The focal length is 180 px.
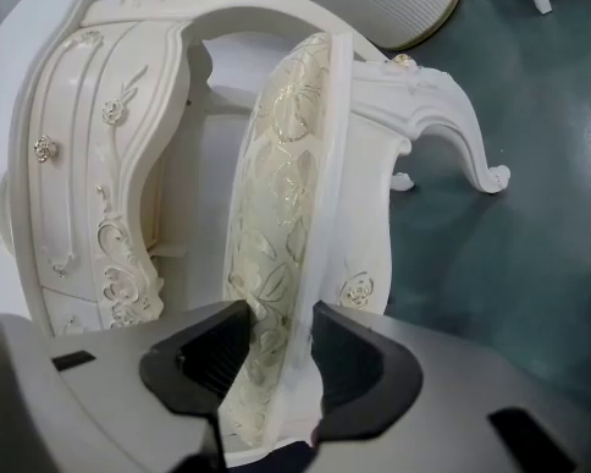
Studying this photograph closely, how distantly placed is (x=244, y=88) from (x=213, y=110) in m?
0.13

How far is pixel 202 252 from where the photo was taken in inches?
20.68

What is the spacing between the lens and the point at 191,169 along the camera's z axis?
46.4 centimetres

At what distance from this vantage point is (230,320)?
82mm

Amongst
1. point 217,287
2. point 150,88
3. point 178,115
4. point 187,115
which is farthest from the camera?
point 217,287

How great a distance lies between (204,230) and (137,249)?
347mm

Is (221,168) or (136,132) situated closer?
(136,132)

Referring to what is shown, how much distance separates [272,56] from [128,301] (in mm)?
812

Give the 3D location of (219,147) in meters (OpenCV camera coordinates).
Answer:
(-0.230, -0.268, 0.491)

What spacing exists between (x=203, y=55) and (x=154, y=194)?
0.37 m

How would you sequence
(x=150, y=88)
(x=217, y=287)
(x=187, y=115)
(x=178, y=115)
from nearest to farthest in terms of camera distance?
(x=150, y=88) < (x=178, y=115) < (x=187, y=115) < (x=217, y=287)

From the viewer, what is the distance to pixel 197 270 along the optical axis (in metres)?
0.53

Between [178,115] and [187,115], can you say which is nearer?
[178,115]

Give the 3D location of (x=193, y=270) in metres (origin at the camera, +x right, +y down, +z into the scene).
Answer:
(-0.312, 0.111, 0.524)

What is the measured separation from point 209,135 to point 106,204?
1.402 feet

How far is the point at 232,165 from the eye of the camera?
52.1cm

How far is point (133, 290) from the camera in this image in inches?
7.11

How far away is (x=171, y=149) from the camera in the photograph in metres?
0.42

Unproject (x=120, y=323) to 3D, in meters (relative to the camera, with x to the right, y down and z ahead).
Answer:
(-0.226, 0.122, 0.176)

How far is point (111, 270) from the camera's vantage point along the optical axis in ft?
0.54

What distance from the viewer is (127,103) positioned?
11.8 cm

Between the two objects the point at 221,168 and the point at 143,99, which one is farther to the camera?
the point at 221,168

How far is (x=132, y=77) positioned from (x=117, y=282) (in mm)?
239
